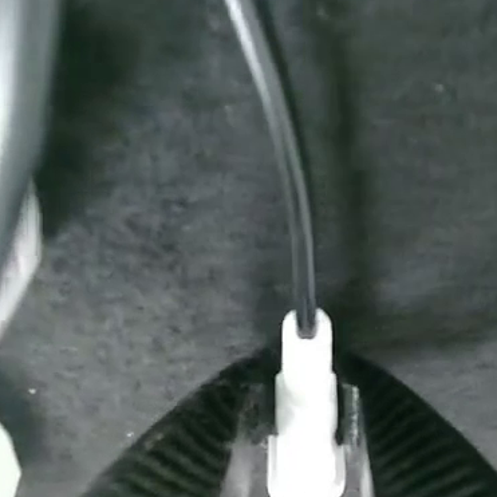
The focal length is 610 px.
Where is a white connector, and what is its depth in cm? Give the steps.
Position in the image: (304, 453)
Edges: (276, 408), (336, 408)
Apparent size = 336 − 276 = 60 px
Actual size ≈ 1.2 cm
Depth = focal length × actual size ÷ apparent size = 610 × 1.2 ÷ 60 = 12.2 cm
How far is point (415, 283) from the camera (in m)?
0.10
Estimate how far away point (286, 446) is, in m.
0.12
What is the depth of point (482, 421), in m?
0.14
